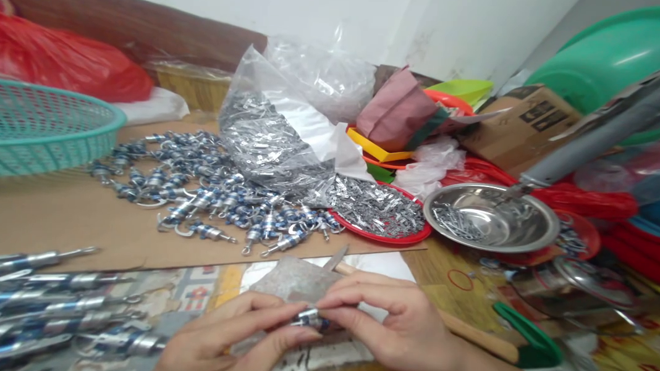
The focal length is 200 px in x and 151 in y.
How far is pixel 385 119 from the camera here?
0.431 m

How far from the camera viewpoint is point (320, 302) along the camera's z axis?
143 millimetres

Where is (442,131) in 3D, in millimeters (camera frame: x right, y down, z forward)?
(266, -169, 471)

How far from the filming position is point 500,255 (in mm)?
339

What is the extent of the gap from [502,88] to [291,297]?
3.083 ft

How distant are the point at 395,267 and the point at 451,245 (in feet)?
0.502

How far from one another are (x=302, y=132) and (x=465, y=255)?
0.446 meters

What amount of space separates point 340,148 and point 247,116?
0.608 feet

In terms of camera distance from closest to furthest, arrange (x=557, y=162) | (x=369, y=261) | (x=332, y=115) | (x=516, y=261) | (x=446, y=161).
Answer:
(x=557, y=162)
(x=369, y=261)
(x=516, y=261)
(x=446, y=161)
(x=332, y=115)

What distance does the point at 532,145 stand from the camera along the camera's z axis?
388 millimetres

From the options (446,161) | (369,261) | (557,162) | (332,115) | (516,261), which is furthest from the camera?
(332,115)

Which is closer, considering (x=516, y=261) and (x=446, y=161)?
(x=516, y=261)

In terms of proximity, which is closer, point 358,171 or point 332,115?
point 358,171

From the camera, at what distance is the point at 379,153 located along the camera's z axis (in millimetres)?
460

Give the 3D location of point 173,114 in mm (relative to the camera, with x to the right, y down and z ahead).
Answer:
(-415, -250, 572)

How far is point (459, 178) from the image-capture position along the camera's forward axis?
47.3 centimetres

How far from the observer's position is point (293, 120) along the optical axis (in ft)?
1.322

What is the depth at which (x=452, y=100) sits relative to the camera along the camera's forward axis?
0.439 metres

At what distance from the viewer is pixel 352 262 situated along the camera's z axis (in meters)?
0.289

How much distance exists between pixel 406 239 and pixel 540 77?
53.9 cm

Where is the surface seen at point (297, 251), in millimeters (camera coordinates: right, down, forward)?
(-49, 133, 286)

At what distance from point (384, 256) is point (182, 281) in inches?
11.03

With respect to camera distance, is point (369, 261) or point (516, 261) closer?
point (369, 261)
